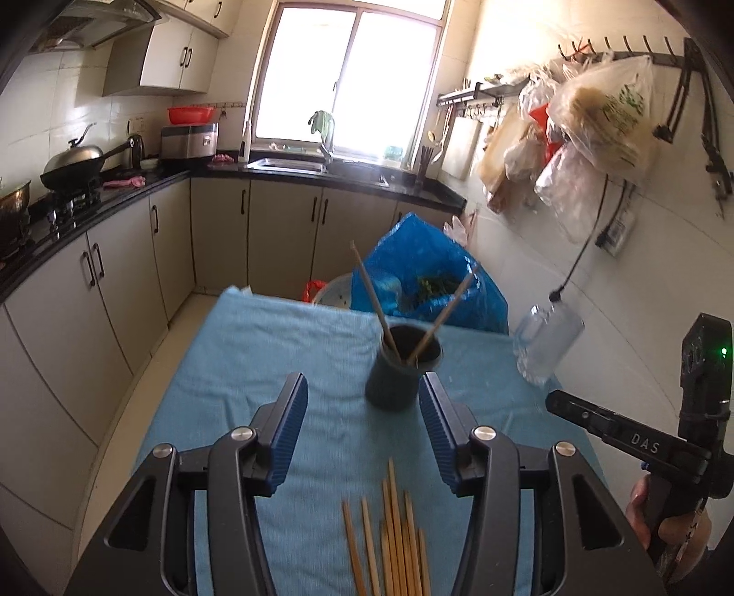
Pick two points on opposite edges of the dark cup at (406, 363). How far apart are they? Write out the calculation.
Real size ≈ 11.9 cm
Endpoints: (389, 411), (419, 328)
Size in pixels = √((419 - 389)² + (411 - 328)²) = 88 px
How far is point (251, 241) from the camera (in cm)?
138.4
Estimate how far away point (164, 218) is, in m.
1.010
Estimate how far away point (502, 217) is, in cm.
96.5
